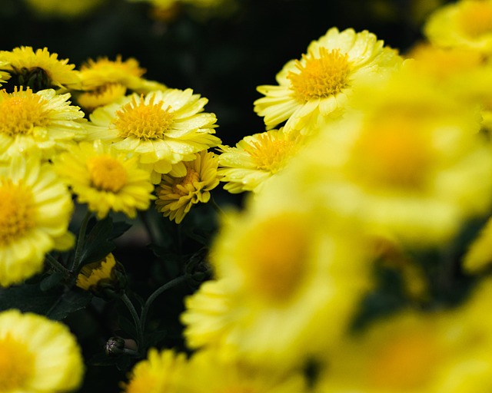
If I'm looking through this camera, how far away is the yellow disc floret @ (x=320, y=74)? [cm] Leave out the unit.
32.7
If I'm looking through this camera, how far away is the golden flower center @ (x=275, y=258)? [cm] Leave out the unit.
22.7
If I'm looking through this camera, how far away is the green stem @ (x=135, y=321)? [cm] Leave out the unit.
30.2
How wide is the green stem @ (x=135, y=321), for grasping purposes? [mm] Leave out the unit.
2
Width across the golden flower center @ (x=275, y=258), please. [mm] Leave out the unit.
19
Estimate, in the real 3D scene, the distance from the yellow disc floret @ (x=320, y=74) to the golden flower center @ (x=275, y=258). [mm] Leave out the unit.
115
